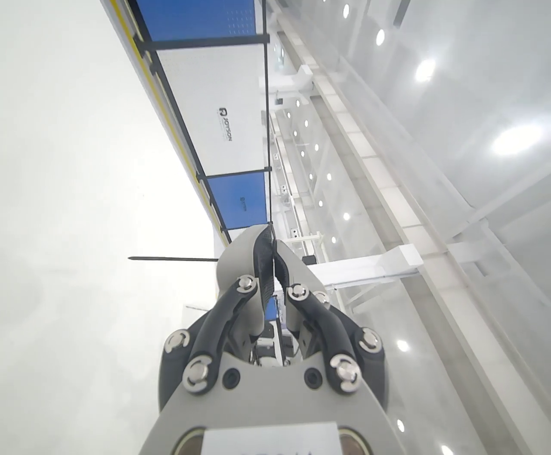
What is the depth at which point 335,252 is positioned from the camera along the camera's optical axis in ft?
16.679

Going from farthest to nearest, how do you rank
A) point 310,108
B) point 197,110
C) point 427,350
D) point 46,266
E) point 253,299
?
point 310,108 → point 427,350 → point 197,110 → point 46,266 → point 253,299

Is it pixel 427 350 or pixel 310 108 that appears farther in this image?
pixel 310 108

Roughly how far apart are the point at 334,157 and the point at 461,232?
10.709 ft

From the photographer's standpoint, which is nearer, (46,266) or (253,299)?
(253,299)

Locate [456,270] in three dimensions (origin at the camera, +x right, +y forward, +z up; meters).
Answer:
(2.338, 2.423, -0.404)

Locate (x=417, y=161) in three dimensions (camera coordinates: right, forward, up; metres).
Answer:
(2.255, 2.968, 1.174)

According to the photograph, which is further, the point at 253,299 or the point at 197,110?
the point at 197,110

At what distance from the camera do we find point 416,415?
2.926m

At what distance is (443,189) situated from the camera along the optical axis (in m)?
2.623

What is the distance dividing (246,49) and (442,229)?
3.126 metres

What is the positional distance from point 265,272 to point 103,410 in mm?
236

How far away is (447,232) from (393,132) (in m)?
1.934

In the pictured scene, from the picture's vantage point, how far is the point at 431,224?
2.796 metres

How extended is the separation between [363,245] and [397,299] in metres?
1.189

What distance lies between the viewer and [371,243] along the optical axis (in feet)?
12.856

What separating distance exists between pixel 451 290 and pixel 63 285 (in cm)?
324.4

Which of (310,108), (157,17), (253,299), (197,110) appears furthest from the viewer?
(310,108)

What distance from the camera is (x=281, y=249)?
0.388ft

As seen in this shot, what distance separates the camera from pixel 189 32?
5.064ft

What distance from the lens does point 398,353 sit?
10.964ft

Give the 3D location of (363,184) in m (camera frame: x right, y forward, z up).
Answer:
(1.964, 4.142, 1.127)

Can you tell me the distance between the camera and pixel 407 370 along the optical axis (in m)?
3.125
